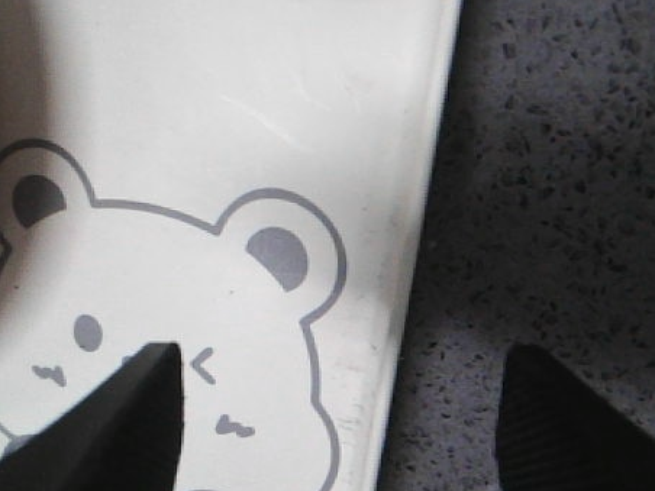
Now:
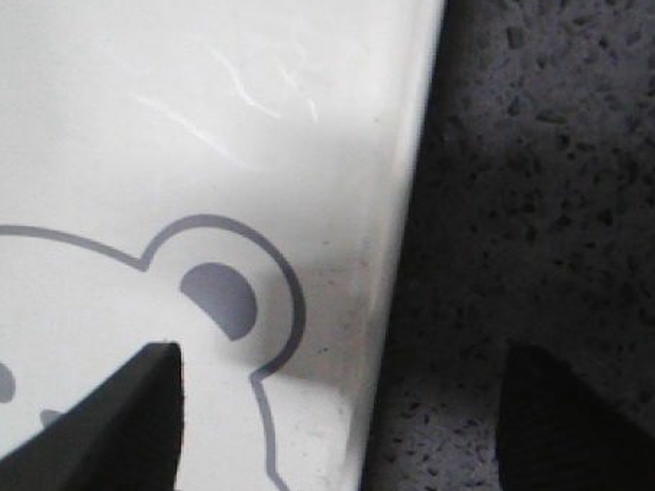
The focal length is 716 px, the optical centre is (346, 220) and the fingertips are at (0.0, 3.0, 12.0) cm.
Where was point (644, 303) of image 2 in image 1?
[611, 254]
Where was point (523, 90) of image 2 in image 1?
[516, 90]
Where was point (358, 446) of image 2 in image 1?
[387, 382]
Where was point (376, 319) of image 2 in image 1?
[403, 272]
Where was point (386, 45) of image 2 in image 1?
[413, 56]
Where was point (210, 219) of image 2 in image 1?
[273, 192]
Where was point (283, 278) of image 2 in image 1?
[329, 239]
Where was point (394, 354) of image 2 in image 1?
[417, 301]
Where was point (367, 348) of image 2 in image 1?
[396, 296]
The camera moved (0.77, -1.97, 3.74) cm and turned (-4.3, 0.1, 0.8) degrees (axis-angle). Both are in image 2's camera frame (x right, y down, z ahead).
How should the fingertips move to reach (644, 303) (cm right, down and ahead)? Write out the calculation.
Match in image 1: (611, 254)
Lens distortion: small
Corrected for the turn = (611, 254) rotated by (4.3, -0.1, -0.8) degrees = (610, 197)
Parallax in y = 197 - 303 = -106 px
Pixels from centre = 197 - 220 = -23 px
Depth = (focal length * move down - pixels from centre * move ahead) / parallax = (716 * (-1.97) - (-23) * 3.74) / (-106) = (-1410.52 - (-86.02)) / (-106) = -1324.5 / (-106) = 12.5 cm
Right of the camera = (x - centre x) * depth / focal length = (644 - 346) * 12.5 / 716 = 5.2 cm
Down from the camera = (y - centre y) * depth / focal length = (303 - 220) * 12.5 / 716 = 1.4 cm
From the fingertips = (right, down, depth) - fingertips = (5.2, 1.4, 12.5) - (0.0, 3.0, 12.0) = (5.2, -1.6, 0.5) cm
Is that point where the fingertips would close? no
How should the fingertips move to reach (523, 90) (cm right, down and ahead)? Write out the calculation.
Match in image 1: (516, 90)
Lens distortion: small
Corrected for the turn = (516, 90) rotated by (4.3, -0.1, -0.8) degrees = (515, 31)
Parallax in y = 31 - 90 = -59 px
Pixels from centre = 31 - 220 = -189 px
Depth = (focal length * move down - pixels from centre * move ahead) / parallax = (716 * (-1.97) - (-189) * 3.74) / (-59) = (-1410.52 - (-706.86)) / (-59) = -703.66 / (-59) = 11.9 cm
Right of the camera = (x - centre x) * depth / focal length = (523 - 346) * 11.9 / 716 = 2.9 cm
Down from the camera = (y - centre y) * depth / focal length = (90 - 220) * 11.9 / 716 = -2.2 cm
From the fingertips = (right, down, depth) - fingertips = (2.9, -2.2, 11.9) - (0.0, 3.0, 12.0) = (2.9, -5.2, -0.1) cm
Is that point where the fingertips would close? no
